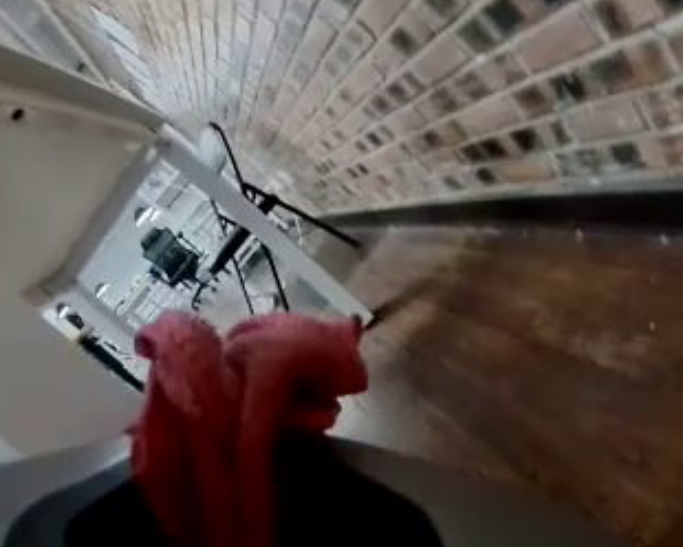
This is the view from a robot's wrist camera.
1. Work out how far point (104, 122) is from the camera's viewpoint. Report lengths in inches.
I'd say 15.6 in.
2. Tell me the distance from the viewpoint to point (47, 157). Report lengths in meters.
Close to 0.322 m.
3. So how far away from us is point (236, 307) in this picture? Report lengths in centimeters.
That's 221.9 cm.
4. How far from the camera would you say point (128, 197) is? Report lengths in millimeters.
Its depth is about 699 mm.
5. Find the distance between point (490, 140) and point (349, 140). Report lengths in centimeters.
Looks like 44.0 cm.
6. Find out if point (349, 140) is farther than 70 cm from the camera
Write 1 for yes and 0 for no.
1
